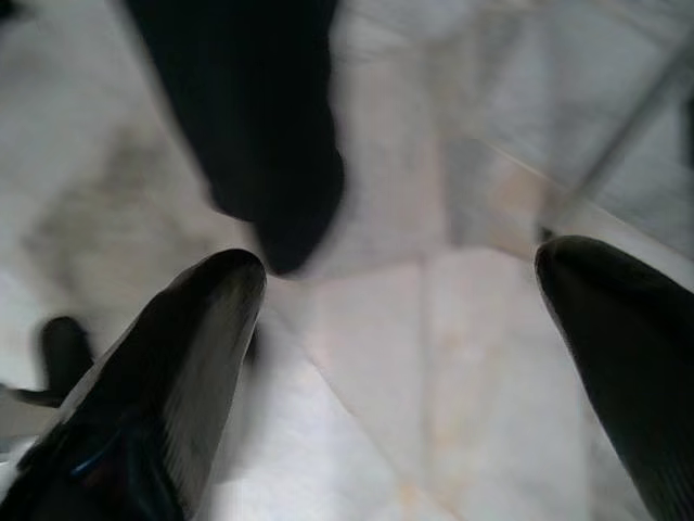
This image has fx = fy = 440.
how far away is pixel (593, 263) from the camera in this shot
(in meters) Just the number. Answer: 0.083
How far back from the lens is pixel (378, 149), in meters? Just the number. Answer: 0.659
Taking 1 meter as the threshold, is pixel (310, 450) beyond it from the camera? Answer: no
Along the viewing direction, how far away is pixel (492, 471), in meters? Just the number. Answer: 0.663
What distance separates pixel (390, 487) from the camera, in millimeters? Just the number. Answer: 647
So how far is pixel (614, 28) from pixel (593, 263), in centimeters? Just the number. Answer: 98.3
